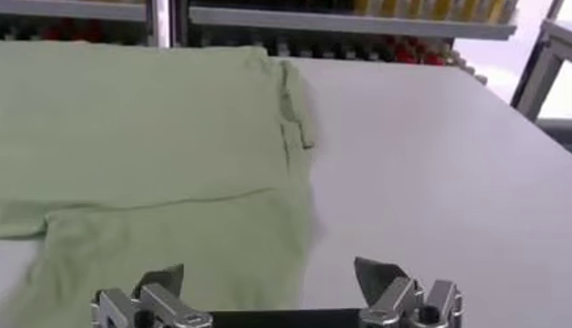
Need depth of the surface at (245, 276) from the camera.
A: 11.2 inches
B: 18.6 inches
A: 11.2 inches
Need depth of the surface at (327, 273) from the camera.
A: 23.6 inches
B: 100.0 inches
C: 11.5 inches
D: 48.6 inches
C: 11.5 inches
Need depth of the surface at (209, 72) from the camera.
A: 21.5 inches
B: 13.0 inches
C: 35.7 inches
A: 21.5 inches
